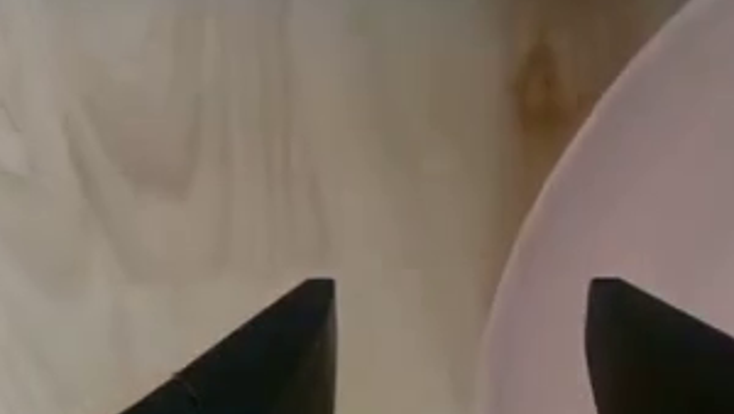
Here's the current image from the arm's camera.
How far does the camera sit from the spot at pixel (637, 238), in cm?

About 13.6 centimeters

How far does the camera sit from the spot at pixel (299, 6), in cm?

About 13.2 centimeters

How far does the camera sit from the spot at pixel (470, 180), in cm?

About 13.9 centimeters

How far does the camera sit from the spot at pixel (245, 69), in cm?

About 13.8 centimeters

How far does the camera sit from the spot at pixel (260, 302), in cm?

About 15.4 centimeters

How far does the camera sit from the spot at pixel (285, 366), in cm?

About 7.8 centimeters

